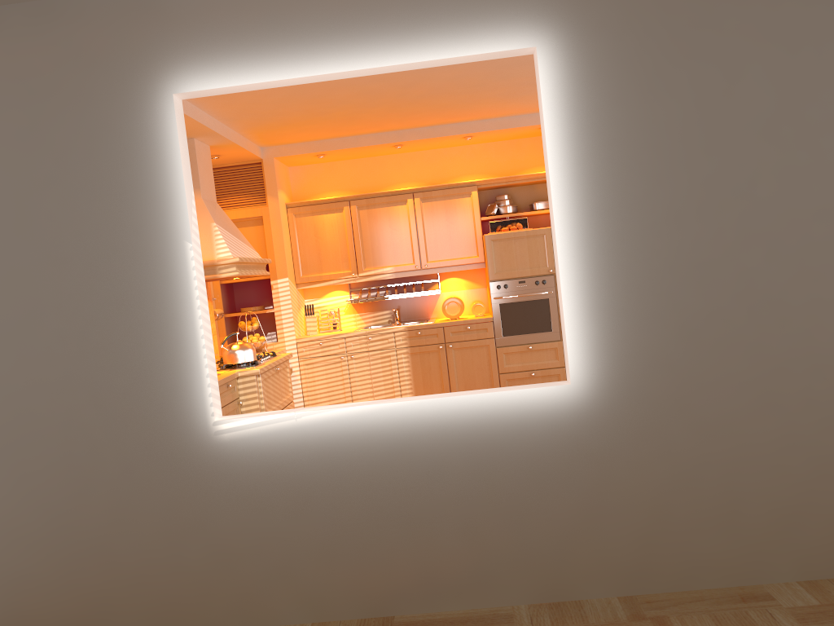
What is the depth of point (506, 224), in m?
6.571
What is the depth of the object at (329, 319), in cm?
698.3
